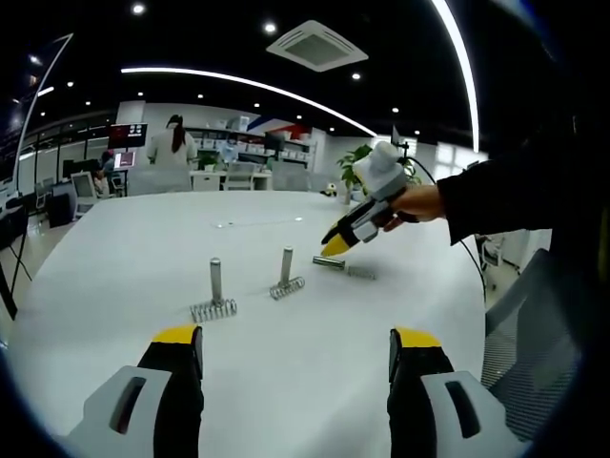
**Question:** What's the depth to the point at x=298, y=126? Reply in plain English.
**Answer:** Looks like 608.4 centimeters.

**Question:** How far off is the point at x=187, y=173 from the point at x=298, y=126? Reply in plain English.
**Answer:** ~592.9 centimeters

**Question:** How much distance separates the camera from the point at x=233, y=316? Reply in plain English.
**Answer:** Around 20.3 centimeters.

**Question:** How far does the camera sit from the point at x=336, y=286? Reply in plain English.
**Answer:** 29.5 centimeters from the camera.

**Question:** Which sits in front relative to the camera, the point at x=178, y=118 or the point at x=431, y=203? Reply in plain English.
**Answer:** The point at x=431, y=203 is closer.

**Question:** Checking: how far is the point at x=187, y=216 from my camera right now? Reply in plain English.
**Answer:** Close to 52.7 centimeters.

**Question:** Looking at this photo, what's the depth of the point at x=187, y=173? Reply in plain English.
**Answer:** Around 118.6 centimeters.

